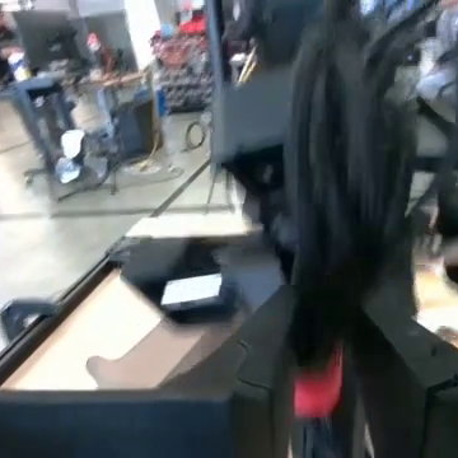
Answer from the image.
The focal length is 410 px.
(1) Determine how far the end effector tips are from the red strap at <317, 384>. I need it in m.
Solution: Around 0.027 m to the red strap at <317, 384>.
